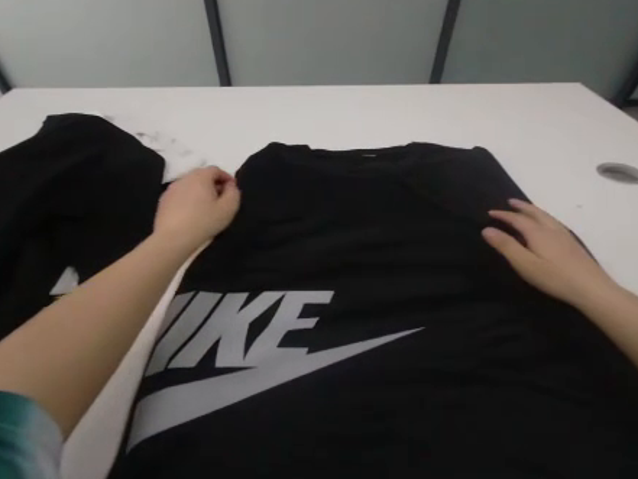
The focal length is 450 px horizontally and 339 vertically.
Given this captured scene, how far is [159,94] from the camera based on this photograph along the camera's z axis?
848mm

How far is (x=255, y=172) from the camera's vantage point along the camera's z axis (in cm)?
62.5

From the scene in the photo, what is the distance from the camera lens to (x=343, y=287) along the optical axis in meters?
0.48

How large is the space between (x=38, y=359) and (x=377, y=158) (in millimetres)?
523

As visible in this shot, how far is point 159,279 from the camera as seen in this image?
0.39 metres

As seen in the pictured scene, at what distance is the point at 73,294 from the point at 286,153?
0.42 m

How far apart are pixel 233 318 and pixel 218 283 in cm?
5.4

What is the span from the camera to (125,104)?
32.51 inches

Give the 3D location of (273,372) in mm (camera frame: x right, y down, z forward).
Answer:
(-38, 142, 405)

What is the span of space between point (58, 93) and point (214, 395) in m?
0.88

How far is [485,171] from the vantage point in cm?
63.3

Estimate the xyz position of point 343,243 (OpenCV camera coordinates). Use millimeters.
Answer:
(28, 3, 512)

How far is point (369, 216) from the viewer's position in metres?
0.55

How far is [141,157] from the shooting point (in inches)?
24.44

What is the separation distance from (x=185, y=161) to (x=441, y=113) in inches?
18.87

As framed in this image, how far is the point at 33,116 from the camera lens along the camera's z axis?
0.76m

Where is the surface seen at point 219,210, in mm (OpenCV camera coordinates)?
(-101, -41, 458)
